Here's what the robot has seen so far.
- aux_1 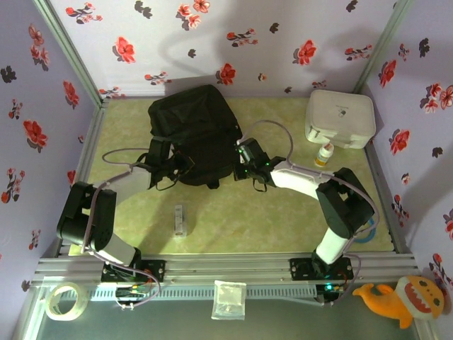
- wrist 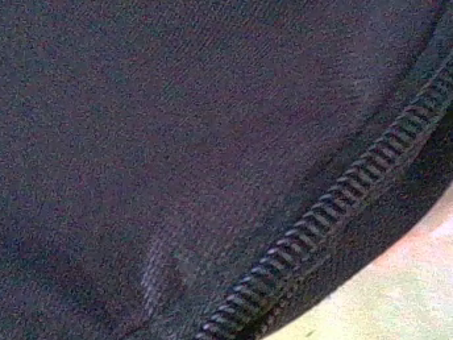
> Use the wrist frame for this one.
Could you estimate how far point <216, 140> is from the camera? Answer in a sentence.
Its depth is about 14.0 cm.
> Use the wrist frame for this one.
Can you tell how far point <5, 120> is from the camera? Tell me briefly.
Looks like 16.5 cm.
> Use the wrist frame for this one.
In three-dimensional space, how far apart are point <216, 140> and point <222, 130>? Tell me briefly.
Roughly 0.3 cm.
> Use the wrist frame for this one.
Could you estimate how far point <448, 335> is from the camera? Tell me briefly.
Roughly 14.0 cm.
